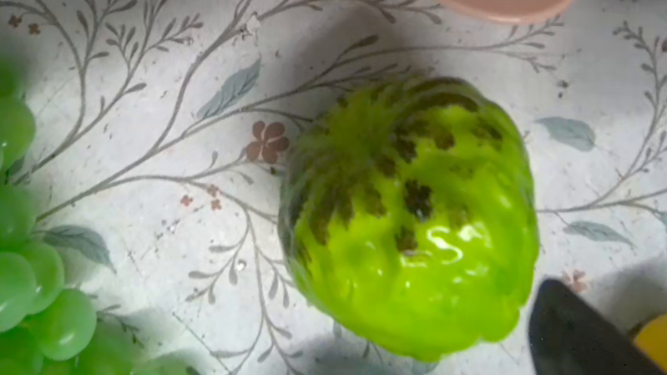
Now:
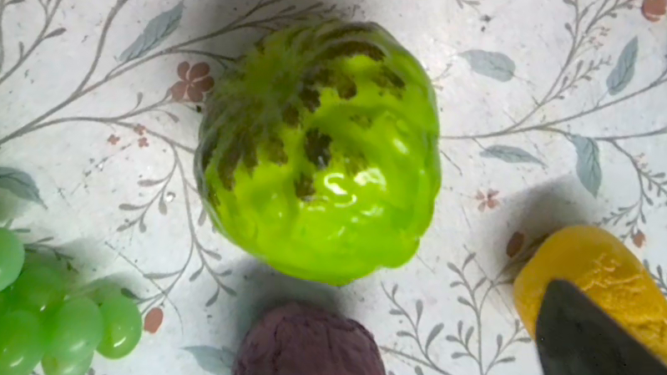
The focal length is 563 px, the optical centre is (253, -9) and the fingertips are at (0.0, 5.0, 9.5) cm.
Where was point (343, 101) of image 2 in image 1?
[441, 152]
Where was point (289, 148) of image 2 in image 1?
[387, 199]
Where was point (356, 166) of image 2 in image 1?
[460, 219]
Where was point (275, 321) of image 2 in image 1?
out of view
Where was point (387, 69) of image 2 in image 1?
[483, 121]
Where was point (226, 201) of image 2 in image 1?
[319, 257]
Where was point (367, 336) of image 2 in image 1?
out of view
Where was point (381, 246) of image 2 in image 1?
[483, 314]
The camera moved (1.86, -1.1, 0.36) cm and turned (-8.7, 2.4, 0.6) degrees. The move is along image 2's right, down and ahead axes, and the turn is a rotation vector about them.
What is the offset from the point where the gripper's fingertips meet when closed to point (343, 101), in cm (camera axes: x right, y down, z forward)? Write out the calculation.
Match in image 1: (441, 152)
Lens distortion: small
Corrected for the turn = (441, 152) rotated by (8.7, -2.4, -0.6) degrees = (411, 60)
Disparity in x = 411 − 343 = 68 px
Pixels from centre = 411 − 253 = 158 px
Depth = (focal length × move right − pixels from centre × move ahead) / disparity = (563 × 1.86 − 158 × 0.36) / 68 = (1047.18 − 56.88) / 68 = 990.3 / 68 = 14.6 cm
Right of the camera ≈ 2.3 cm
Down from the camera ≈ 2.7 cm
From the fingertips = (right, down, depth) − fingertips = (2.3, 2.7, 14.6) − (0.0, 5.0, 9.5) = (2.3, -2.3, 5.1) cm
Between the fingers? no
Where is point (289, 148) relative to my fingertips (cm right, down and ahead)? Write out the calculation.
Match in image 1: (387, 199)
Lens distortion: small
Corrected for the turn = (387, 199) rotated by (8.7, -2.4, -0.6) degrees = (359, 104)
Disparity in x = 359 − 289 = 70 px
Pixels from centre = 359 − 253 = 106 px
Depth = (focal length × move right − pixels from centre × move ahead) / disparity = (563 × 1.86 − 106 × 0.36) / 70 = (1047.18 − 38.16) / 70 = 1009.02 / 70 = 14.4 cm
Right of the camera ≈ 0.9 cm
Down from the camera ≈ 3.8 cm
From the fingertips = (right, down, depth) − fingertips = (0.9, 3.8, 14.4) − (0.0, 5.0, 9.5) = (0.9, -1.2, 4.9) cm
Between the fingers? no
